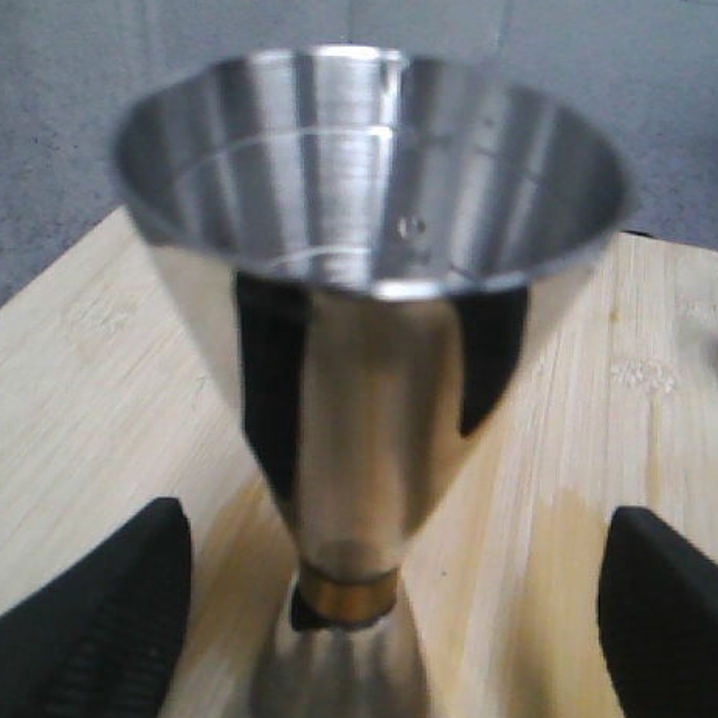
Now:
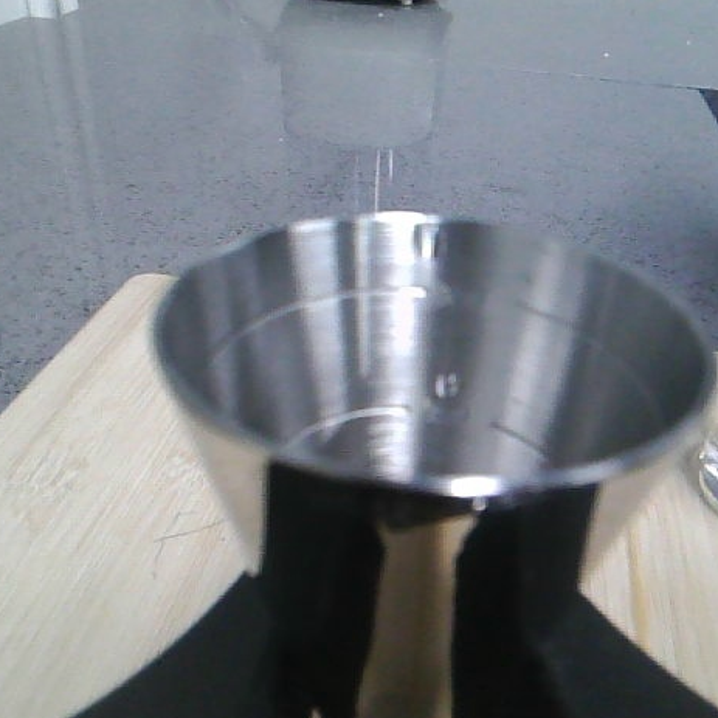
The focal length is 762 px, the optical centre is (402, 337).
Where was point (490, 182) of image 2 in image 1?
[551, 91]
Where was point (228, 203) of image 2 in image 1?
hidden
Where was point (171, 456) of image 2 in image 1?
hidden
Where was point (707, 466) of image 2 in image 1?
out of view
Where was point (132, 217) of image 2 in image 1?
hidden
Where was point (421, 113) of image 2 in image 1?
[486, 20]
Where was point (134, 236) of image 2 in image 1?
hidden
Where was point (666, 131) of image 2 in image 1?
out of view
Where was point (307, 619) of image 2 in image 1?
on the gripper
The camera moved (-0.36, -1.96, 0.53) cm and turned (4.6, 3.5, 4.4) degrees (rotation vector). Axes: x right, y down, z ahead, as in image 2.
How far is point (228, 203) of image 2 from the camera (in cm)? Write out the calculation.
Match in image 1: hidden, so can't triangulate
Depth by eye ≈ 41.8 cm
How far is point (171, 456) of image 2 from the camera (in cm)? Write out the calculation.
Match in image 1: hidden, so can't triangulate
Depth by eye ≈ 22.5 cm
